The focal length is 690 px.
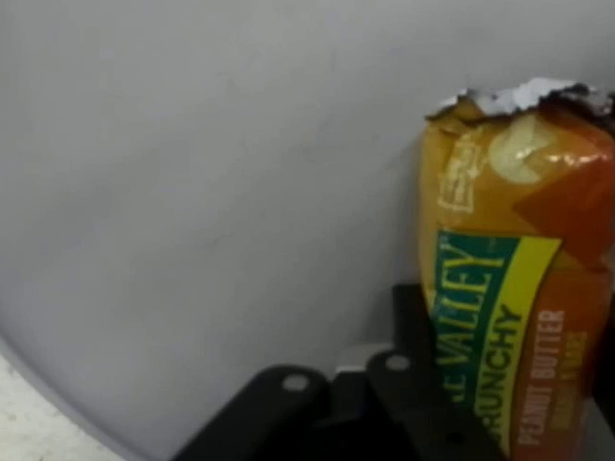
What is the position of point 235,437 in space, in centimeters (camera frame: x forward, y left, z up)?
(10.5, 1.1, -3.2)

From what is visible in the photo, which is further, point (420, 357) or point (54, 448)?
point (54, 448)

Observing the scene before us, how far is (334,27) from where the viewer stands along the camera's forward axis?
150 millimetres

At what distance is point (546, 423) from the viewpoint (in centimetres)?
14.3

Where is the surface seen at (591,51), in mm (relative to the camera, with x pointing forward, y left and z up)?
(144, -62, 39)

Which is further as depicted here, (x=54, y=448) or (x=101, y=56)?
(x=54, y=448)

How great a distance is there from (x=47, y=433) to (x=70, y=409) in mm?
33

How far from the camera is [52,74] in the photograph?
16.1 cm

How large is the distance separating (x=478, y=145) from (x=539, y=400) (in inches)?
2.23

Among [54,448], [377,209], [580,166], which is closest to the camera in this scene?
[580,166]

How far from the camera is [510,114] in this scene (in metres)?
0.127

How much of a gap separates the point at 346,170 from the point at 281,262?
2.9 centimetres

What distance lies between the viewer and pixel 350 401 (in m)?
0.122

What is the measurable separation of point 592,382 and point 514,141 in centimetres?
5.8

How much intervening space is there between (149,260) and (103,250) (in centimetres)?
1.1

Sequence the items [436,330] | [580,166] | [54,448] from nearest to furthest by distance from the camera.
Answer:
[580,166], [436,330], [54,448]

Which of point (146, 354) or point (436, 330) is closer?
point (436, 330)

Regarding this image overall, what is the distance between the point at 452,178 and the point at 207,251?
0.223 ft

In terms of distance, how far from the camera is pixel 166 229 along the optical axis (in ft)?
0.560

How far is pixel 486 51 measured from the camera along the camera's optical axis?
147 millimetres

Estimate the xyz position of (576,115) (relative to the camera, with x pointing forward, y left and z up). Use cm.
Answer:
(12.5, -5.0, 2.2)

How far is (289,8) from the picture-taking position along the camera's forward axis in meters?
0.150

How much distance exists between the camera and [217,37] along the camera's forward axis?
0.154 m
